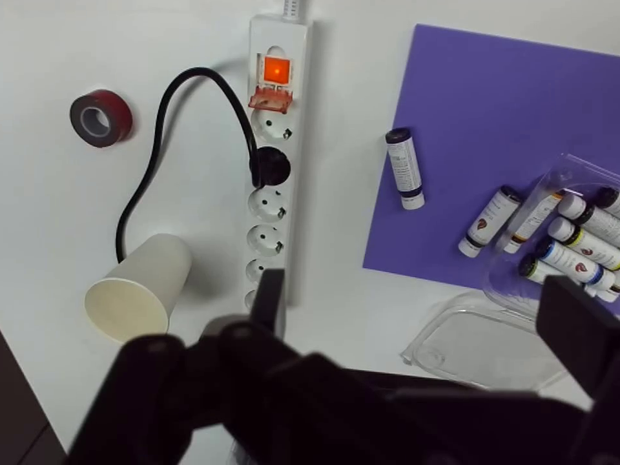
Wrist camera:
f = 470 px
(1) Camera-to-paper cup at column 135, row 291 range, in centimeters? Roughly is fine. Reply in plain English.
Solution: The estimated depth of the paper cup at column 135, row 291 from the camera is 46 cm.
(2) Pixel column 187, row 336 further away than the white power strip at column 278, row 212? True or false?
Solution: True.
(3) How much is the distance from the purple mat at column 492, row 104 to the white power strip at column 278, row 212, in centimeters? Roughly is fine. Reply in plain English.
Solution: The purple mat at column 492, row 104 and the white power strip at column 278, row 212 sit about 23 cm from each other.
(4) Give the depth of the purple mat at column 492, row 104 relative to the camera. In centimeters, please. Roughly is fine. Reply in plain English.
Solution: By my estimate, the purple mat at column 492, row 104 is 43 cm from the camera.
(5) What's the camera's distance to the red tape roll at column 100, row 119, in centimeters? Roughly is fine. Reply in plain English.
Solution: The camera is separated from the red tape roll at column 100, row 119 by 48 cm.
